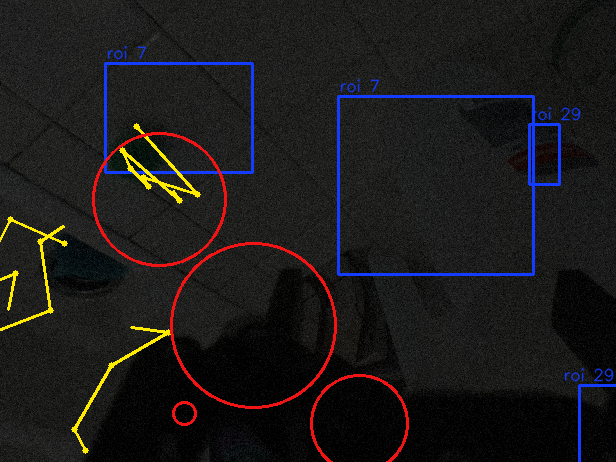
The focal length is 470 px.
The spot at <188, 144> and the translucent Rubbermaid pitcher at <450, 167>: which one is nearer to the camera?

the translucent Rubbermaid pitcher at <450, 167>

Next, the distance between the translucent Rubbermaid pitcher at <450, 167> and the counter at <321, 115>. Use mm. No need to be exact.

133 millimeters

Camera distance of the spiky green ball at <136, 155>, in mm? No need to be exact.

362 millimeters

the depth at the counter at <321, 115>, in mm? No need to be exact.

386 millimeters

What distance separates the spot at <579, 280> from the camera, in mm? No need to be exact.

142 millimeters

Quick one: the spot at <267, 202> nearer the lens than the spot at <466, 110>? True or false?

false

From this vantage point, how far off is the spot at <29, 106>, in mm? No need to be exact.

350 millimeters

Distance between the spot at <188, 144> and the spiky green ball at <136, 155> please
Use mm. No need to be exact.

42 millimeters

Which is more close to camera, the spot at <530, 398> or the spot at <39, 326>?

the spot at <530, 398>

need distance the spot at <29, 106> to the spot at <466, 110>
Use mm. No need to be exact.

306 millimeters

